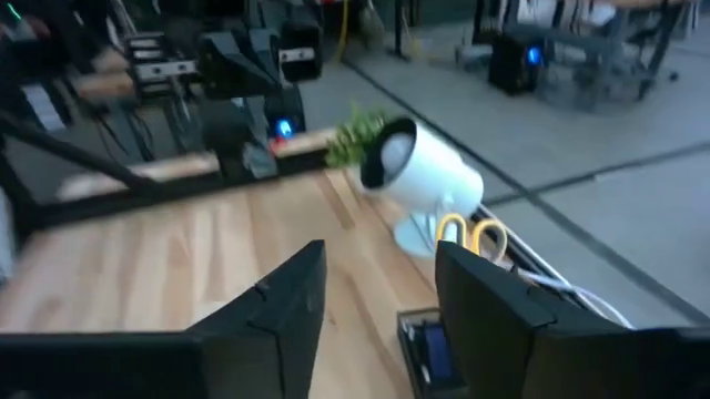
Where along the depth axis is the yellow-handled scissors, counting from the camera?
(A) 170.5 cm
(B) 80.5 cm
(C) 361.3 cm
(D) 38.0 cm

(D) 38.0 cm

How far does the yellow-handled scissors sit to either side of the jaws?
(A) 13.3 cm to the left
(B) 13.3 cm to the right

(B) 13.3 cm to the right

